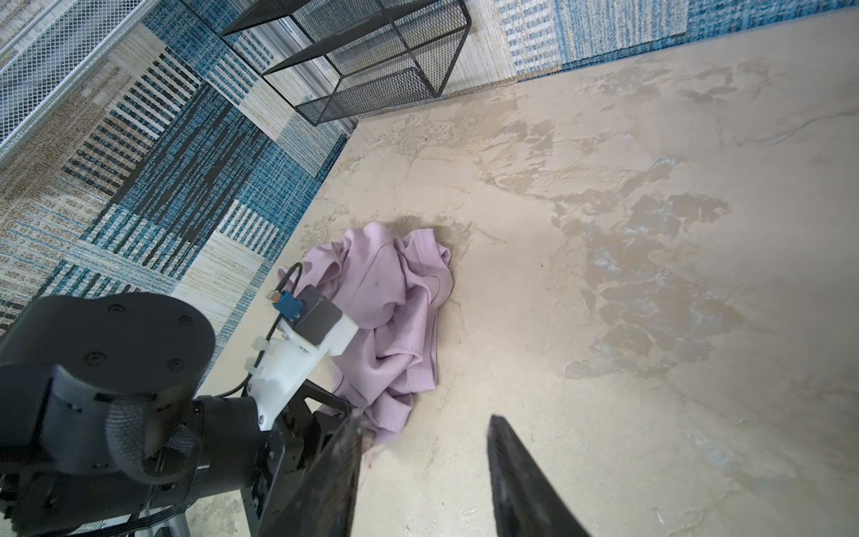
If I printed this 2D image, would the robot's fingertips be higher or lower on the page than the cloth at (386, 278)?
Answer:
lower
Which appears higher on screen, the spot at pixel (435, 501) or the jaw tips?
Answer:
the jaw tips
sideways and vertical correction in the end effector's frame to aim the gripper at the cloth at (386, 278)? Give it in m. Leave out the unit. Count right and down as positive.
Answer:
-0.037, 0.069
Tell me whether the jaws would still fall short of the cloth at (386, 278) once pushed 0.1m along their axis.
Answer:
yep
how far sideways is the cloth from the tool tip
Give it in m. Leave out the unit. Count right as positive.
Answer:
-0.037
